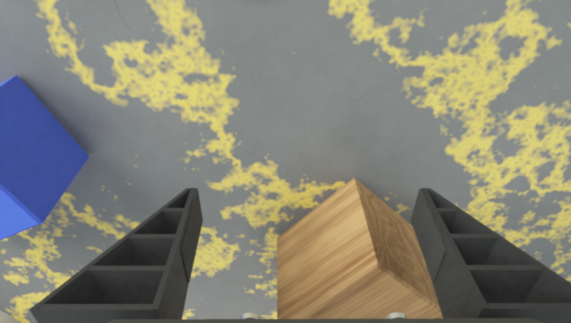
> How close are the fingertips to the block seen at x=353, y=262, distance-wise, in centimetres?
2.6
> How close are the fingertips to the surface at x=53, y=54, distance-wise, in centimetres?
10.2
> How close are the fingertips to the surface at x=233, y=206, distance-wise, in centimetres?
4.2
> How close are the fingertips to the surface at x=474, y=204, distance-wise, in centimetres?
8.2
